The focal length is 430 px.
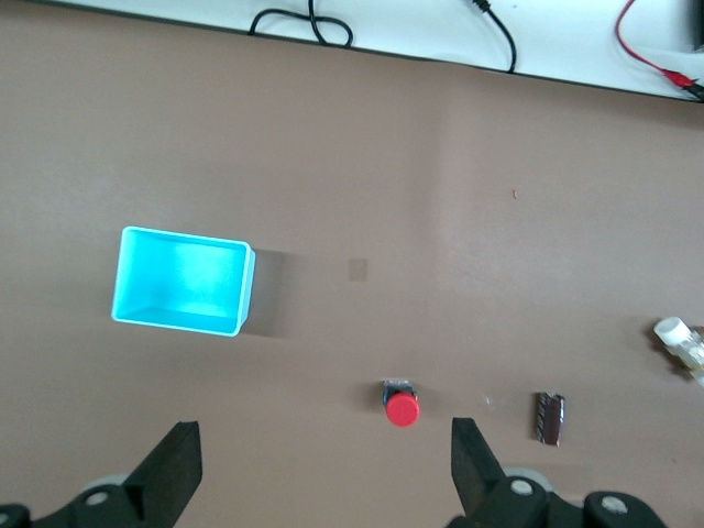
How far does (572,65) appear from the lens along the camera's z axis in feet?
1.83

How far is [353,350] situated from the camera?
21.95 inches

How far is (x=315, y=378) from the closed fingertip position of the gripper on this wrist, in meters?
0.40

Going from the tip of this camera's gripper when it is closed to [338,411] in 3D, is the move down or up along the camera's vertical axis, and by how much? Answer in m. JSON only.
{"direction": "down", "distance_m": 0.125}

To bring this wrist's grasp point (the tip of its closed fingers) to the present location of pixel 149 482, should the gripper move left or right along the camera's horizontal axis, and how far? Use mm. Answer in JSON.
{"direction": "left", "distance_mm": 45}

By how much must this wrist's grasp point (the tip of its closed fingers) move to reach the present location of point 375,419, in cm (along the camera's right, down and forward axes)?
(3.7, 13.6, 39.5)

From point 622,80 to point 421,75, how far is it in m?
0.27

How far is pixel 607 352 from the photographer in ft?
1.86

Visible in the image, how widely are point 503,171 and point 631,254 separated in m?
0.21

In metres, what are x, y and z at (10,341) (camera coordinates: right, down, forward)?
(-0.443, 0.093, 0.543)

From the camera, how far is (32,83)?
0.54 metres

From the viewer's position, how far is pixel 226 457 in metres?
0.55

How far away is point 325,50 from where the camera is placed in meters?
0.55

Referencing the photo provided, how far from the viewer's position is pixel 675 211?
566mm

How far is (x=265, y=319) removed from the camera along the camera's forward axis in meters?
0.55

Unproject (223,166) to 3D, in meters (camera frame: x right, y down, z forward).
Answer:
(-0.170, -0.132, 0.550)

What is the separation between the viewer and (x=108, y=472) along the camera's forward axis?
0.55 m

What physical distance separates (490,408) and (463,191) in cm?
28.9

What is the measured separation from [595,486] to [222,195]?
62.9 cm

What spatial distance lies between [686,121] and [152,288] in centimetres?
73.9

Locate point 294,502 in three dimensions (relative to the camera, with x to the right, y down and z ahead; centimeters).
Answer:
(-8.0, 30.6, 55.5)

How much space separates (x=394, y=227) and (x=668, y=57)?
428mm
